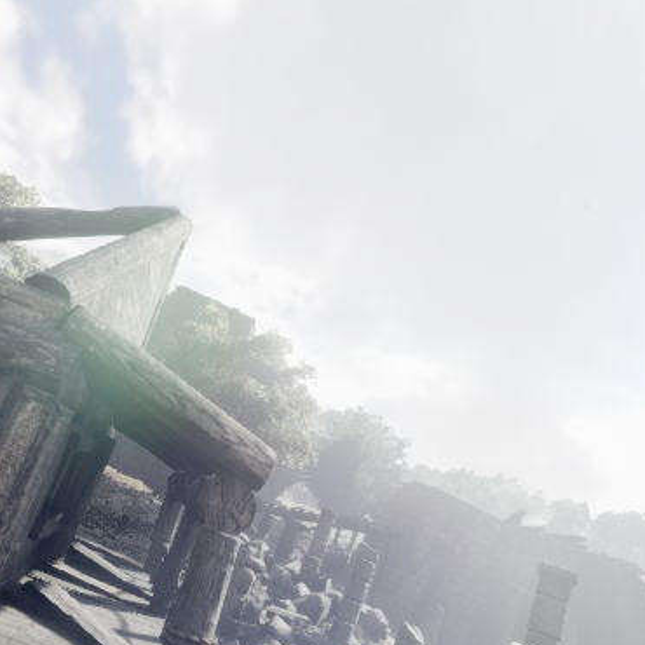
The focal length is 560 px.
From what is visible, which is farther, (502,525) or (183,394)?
(502,525)

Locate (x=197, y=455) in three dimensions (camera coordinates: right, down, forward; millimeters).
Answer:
(-1480, 1674, 6990)

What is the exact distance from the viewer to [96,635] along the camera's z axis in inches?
262

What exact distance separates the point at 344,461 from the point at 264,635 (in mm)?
28465

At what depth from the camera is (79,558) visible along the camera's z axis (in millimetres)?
10846

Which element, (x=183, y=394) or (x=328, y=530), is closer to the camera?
(x=183, y=394)

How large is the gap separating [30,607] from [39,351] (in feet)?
12.1

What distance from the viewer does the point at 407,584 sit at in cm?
2356

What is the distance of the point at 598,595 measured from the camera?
25.5 meters

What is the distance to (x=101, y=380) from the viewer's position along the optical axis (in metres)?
5.97

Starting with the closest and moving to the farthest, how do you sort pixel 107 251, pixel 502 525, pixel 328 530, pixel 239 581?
pixel 107 251, pixel 239 581, pixel 328 530, pixel 502 525

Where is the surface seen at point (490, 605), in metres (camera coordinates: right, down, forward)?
(8.07, 13.56, 24.88)

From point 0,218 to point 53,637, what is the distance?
5652 mm

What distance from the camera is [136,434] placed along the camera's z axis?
11.2 metres

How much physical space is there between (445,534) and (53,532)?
795 inches

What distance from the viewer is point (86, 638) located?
21.6 ft

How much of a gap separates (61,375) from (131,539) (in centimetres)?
1133

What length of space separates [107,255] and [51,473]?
304 centimetres

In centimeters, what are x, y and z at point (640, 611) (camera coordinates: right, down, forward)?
(1456, 1323, 2303)

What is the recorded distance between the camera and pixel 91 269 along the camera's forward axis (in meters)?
6.38

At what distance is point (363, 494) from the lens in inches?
1380

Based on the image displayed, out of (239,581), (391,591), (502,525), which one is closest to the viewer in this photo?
(239,581)

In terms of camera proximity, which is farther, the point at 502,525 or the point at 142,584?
the point at 502,525
